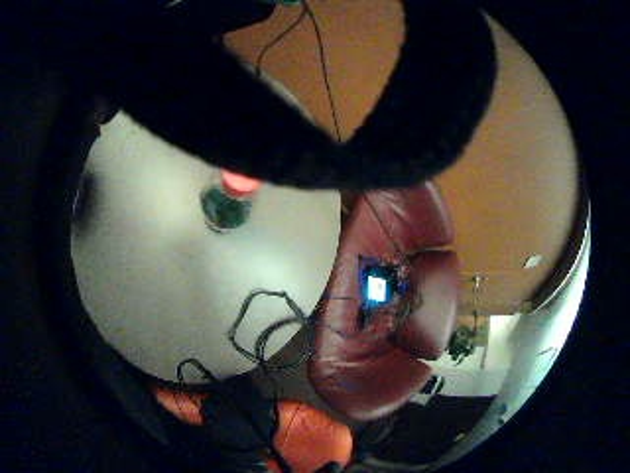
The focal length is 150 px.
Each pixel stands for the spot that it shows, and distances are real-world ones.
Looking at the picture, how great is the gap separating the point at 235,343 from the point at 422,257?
95.8 centimetres

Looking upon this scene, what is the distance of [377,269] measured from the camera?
0.47 metres

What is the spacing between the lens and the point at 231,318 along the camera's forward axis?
24.6cm

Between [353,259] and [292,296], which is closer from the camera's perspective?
[292,296]

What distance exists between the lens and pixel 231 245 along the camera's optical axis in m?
0.27

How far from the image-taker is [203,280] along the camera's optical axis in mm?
224

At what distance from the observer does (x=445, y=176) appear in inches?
18.31

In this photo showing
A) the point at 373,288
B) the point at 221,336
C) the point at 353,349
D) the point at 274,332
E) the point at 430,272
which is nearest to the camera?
the point at 221,336

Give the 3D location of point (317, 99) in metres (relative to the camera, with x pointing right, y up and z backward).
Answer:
(-0.008, 0.505, -0.466)

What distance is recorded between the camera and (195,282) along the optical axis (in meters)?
0.21

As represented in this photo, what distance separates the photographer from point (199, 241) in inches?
8.95

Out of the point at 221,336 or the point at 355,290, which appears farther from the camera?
the point at 355,290

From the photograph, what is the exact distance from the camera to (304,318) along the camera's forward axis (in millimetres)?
337

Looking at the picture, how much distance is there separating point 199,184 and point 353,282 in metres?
0.48

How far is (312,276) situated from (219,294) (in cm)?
22.7

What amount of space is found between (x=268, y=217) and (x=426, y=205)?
2.076 ft

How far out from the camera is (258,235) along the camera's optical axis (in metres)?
0.31

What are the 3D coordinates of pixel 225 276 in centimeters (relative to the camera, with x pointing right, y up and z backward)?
(-18.5, -9.6, -25.2)

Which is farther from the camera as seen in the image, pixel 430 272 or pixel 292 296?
pixel 430 272

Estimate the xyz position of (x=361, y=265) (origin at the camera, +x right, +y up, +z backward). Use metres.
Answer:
(0.139, -0.124, -0.480)

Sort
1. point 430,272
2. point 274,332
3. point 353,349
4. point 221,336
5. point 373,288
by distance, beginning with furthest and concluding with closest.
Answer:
point 430,272 > point 373,288 > point 353,349 > point 274,332 > point 221,336

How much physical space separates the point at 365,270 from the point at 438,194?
455 mm

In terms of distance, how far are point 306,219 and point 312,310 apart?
0.25 meters
